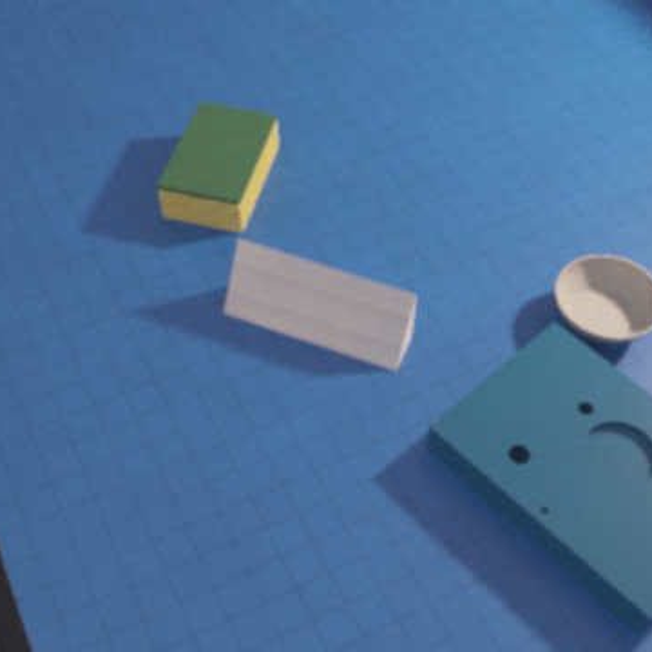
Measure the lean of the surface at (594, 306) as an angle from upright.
about 90°

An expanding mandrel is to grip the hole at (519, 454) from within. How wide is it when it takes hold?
about 16 mm

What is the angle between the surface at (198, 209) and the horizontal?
about 89°

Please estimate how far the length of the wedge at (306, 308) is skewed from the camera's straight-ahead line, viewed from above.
about 68°

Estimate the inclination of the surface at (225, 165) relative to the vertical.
about 90°

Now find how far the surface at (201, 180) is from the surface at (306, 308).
about 154 mm

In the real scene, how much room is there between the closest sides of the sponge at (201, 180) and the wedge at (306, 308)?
about 55 mm

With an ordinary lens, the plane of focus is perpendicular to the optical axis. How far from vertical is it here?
about 53°

